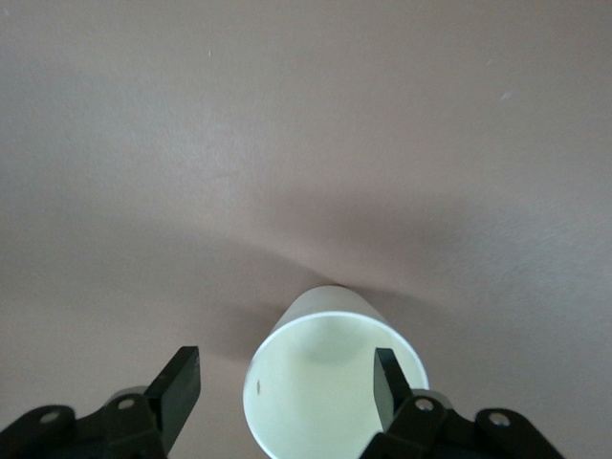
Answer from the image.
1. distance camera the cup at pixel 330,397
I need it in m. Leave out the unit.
0.208
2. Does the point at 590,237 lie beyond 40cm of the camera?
No
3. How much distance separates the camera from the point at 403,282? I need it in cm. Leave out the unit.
23.0
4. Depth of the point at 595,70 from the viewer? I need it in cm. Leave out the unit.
21.3
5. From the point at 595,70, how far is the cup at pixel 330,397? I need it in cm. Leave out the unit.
24.2
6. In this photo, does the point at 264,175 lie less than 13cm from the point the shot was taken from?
No
